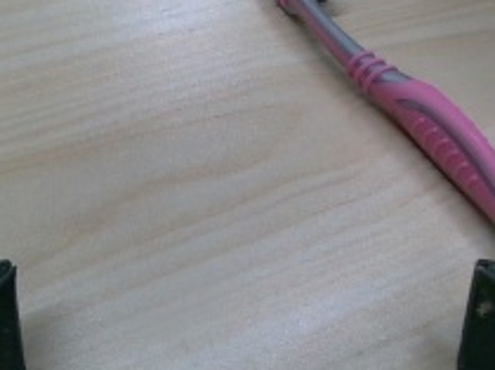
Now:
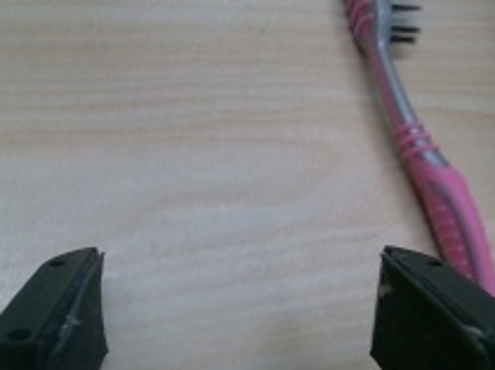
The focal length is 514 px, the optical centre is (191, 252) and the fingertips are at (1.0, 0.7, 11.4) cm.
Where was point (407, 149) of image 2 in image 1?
[365, 79]
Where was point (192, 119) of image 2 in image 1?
[139, 117]
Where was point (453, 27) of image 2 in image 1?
out of view
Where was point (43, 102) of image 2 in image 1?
out of view
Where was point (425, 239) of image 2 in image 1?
[420, 162]
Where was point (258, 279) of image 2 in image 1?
[244, 243]
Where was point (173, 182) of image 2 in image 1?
[133, 175]
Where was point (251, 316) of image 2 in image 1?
[245, 281]
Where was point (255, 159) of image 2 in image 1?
[212, 134]
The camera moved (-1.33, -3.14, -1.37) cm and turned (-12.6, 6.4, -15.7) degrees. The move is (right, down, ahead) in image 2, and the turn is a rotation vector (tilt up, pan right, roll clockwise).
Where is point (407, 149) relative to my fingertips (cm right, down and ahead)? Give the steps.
Match in image 1: (365, 79)
Lens distortion: small
With the camera's turn undone = (365, 79) rotated by (12.6, -6.4, 15.7) degrees = (374, 3)
Disparity in y = 3 − 149 = -146 px
Pixels from centre = 3 − 252 = -249 px
Depth = (focal length × move down − pixels from centre × move ahead) ÷ disparity = (514 × (-3.14) − (-249) × (-1.37)) ÷ (-146) = (-1613.96 − 341.13) ÷ (-146) = -1955.09 ÷ (-146) = 13.4 cm
Right of the camera = (x − centre x) × depth ÷ focal length = (407 − 191) × 13.4 ÷ 514 = 5.6 cm
Down from the camera = (y − centre y) × depth ÷ focal length = (149 − 252) × 13.4 ÷ 514 = -2.7 cm
From the fingertips = (right, down, depth) − fingertips = (5.6, -2.7, 13.4) − (1.0, 0.7, 11.4) = (4.6, -3.4, 2.0) cm
Would the fingertips close on that exact spot? no
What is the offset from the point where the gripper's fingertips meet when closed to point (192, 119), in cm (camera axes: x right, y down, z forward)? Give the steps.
Match in image 1: (139, 117)
Lens distortion: small
With the camera's turn undone = (139, 117) rotated by (12.6, -6.4, 15.7) degrees = (133, -34)
Disparity in y = -34 − 119 = -153 px
Pixels from centre = -34 − 252 = -286 px
Depth = (focal length × move down − pixels from centre × move ahead) ÷ disparity = (514 × (-3.14) − (-286) × (-1.37)) ÷ (-153) = (-1613.96 − 391.82) ÷ (-153) = -2005.78 ÷ (-153) = 13.1 cm
Right of the camera = (x − centre x) × depth ÷ focal length = (192 − 191) × 13.1 ÷ 514 = 0.0 cm
Down from the camera = (y − centre y) × depth ÷ focal length = (119 − 252) × 13.1 ÷ 514 = -3.4 cm
From the fingertips = (right, down, depth) − fingertips = (0.0, -3.4, 13.1) − (1.0, 0.7, 11.4) = (-1.0, -4.1, 1.7) cm
Would the fingertips close on that exact spot? no
